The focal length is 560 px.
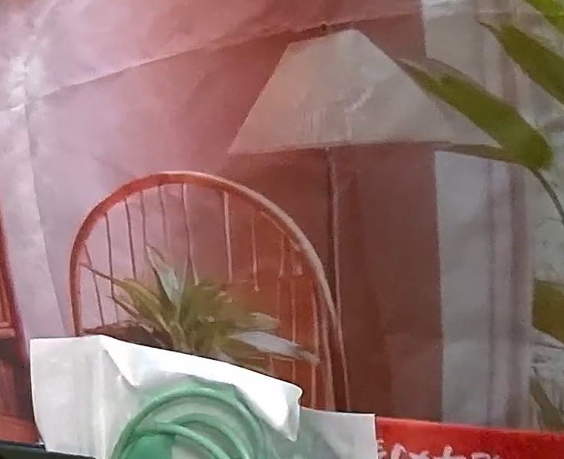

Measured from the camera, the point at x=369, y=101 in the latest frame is 56 centimeters away.
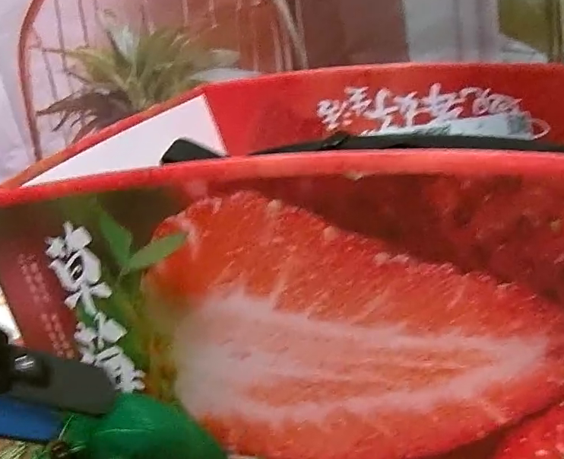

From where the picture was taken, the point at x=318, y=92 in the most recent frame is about 38 centimeters away.
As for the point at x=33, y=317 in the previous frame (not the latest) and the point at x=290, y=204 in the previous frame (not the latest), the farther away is the point at x=33, y=317 in the previous frame (not the latest).
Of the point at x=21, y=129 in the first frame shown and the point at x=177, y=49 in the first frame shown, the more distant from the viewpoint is the point at x=21, y=129 in the first frame shown.
